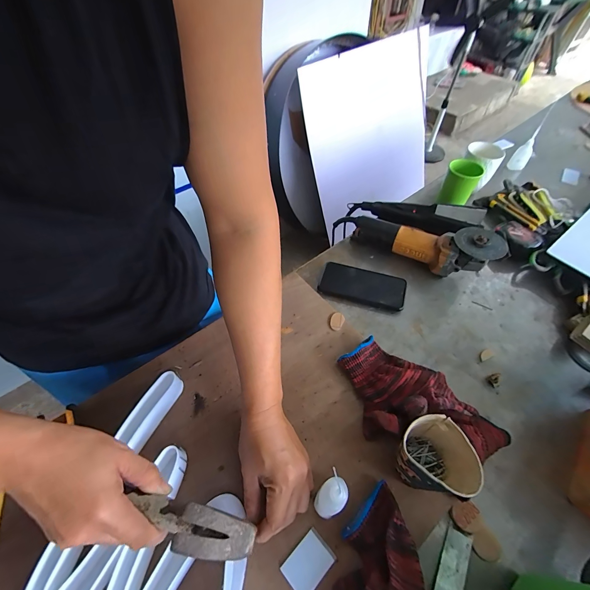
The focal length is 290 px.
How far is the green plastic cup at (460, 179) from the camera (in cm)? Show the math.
Opposite edges: (470, 159), (453, 205)
Actual span ≈ 11.5 cm
Apparent span = √((470 - 453)² + (205 - 159)²) = 49 px
Depth = focal length × actual span / apparent span = 290 × 11.5 / 49 = 68.1 cm
